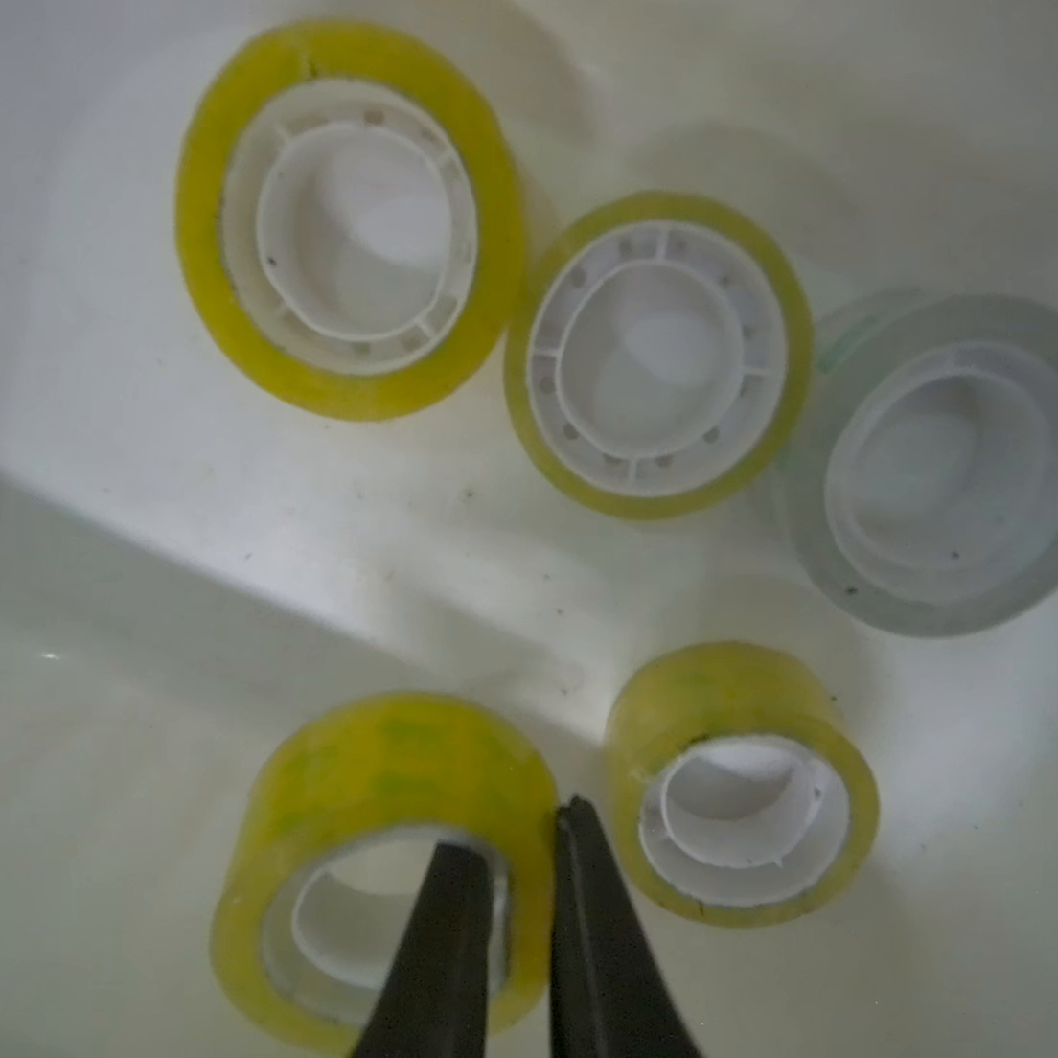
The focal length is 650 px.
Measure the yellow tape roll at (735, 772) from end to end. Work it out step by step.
Real span ≈ 4.4 cm
Edge pixels: (610, 796), (870, 772)
Apparent span = sqrt((870 - 610)^2 + (796 - 772)^2) = 261 px
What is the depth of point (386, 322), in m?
0.109
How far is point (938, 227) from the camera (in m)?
0.096
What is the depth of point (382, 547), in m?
0.121
